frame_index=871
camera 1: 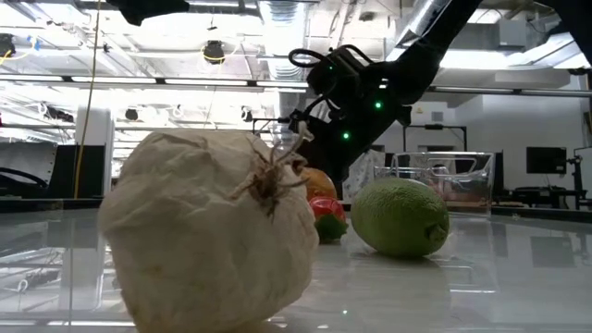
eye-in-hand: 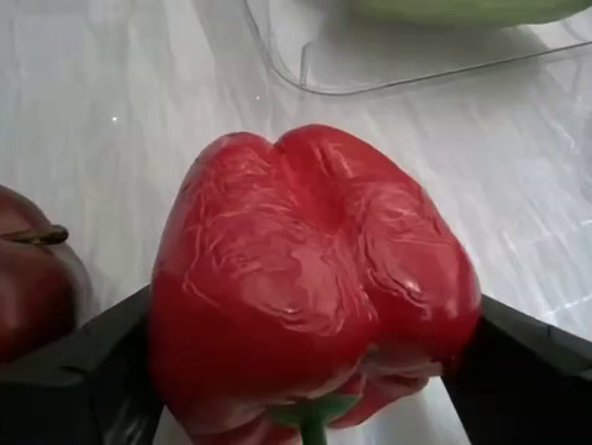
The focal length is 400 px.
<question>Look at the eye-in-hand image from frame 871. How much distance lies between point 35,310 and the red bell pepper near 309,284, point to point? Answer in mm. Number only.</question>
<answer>56</answer>
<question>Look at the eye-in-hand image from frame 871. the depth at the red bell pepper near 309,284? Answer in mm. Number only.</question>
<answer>65</answer>
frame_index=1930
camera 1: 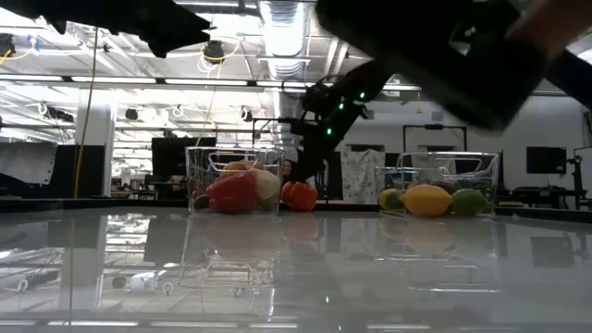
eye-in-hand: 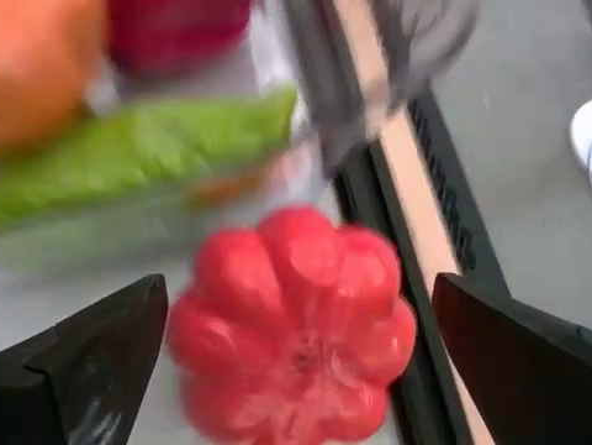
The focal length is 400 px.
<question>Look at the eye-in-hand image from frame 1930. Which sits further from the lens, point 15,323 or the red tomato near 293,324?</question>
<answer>point 15,323</answer>
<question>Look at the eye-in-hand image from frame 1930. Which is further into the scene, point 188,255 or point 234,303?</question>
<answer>point 188,255</answer>
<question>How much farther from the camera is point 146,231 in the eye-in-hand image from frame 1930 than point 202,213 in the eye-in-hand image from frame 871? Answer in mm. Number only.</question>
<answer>97</answer>
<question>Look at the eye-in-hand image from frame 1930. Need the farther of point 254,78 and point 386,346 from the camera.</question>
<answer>point 254,78</answer>
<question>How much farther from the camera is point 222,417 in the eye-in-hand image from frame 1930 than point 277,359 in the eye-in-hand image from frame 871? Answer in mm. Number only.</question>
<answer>36</answer>
